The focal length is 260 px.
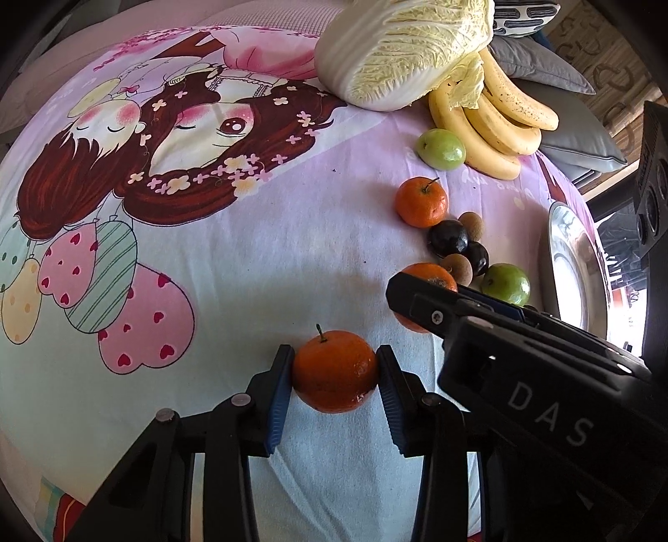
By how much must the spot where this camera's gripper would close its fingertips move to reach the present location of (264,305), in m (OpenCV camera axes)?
(-0.036, -0.025, 0.003)

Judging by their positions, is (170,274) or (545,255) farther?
(545,255)

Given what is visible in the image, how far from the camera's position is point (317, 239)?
152 mm

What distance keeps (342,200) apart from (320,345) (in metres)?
0.101

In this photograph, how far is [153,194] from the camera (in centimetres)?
13.1

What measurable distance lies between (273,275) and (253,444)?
0.093 meters

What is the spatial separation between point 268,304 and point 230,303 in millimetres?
21

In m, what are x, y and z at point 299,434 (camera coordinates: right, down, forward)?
(-0.017, 0.079, 0.119)

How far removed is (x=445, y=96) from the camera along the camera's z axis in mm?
175

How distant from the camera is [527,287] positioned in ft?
0.527

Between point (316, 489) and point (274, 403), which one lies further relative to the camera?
point (316, 489)

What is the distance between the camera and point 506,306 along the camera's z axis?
0.106 m

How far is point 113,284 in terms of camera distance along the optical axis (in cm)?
11.0

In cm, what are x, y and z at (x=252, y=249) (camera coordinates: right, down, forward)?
(-4.6, -2.1, 13.9)

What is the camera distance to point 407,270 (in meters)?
0.127

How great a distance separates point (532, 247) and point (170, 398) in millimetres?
341

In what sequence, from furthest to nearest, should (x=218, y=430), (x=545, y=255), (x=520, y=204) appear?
(x=520, y=204) > (x=545, y=255) > (x=218, y=430)

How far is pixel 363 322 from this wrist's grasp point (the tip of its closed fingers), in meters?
0.027

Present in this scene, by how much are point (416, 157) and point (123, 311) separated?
9.69 inches

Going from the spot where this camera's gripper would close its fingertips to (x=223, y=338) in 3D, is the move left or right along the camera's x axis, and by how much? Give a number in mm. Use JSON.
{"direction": "left", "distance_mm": 57}

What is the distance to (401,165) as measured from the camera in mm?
187

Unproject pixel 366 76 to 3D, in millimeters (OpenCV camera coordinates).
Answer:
(27, -170, 154)

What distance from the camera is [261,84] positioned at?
0.176 meters

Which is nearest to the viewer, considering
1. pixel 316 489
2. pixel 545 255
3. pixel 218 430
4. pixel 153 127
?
pixel 218 430

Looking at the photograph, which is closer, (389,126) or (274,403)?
(274,403)

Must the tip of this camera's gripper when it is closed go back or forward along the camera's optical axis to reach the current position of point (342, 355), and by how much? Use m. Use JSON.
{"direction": "back", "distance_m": 0.028}

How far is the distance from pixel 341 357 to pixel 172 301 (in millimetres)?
95
